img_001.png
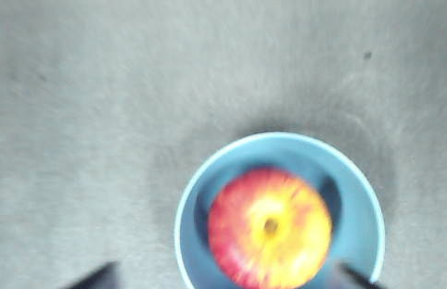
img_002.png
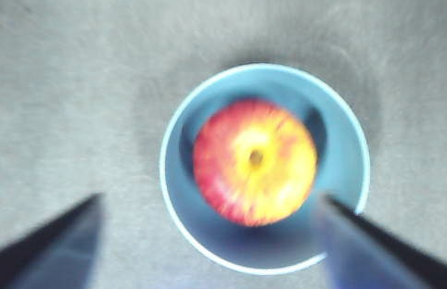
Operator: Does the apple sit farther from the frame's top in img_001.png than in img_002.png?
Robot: yes
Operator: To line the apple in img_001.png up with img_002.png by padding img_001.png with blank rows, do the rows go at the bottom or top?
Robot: bottom
